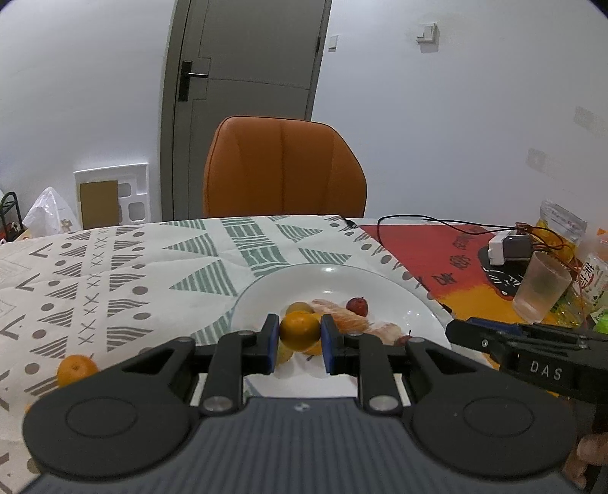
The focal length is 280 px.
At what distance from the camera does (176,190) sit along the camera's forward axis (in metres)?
1.506

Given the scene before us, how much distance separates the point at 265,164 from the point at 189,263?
1.453 feet

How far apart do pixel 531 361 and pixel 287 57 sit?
5.725 ft

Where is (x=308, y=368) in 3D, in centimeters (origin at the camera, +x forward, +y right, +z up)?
(23.6, 0.6, -10.1)

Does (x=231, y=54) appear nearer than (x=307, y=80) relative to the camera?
Yes

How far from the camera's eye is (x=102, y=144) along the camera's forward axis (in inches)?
46.26

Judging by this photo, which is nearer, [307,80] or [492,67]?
[492,67]

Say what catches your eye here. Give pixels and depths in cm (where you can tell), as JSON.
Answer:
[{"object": "clear plastic cup", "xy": [540, 293]}, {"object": "white plate", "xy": [342, 277], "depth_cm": 31.7}, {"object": "small yellow fruit", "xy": [300, 307]}, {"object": "orange", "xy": [299, 330], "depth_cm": 13.1}, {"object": "small red fruit", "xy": [357, 305], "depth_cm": 29.1}, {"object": "patterned cloth", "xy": [114, 274], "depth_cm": 29.1}]

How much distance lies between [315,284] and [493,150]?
29.85 inches

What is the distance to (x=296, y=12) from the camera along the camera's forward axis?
1.207 m

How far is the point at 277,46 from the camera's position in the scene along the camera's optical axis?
129.3 centimetres

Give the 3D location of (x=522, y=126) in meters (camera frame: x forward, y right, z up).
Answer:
(0.560, 0.631, 0.364)

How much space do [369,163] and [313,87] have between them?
71.0cm

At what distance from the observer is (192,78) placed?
121.9cm

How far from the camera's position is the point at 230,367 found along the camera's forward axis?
76mm

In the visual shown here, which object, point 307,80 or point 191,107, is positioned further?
point 307,80

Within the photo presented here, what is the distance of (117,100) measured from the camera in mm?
1096

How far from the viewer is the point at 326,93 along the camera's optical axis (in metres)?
1.439
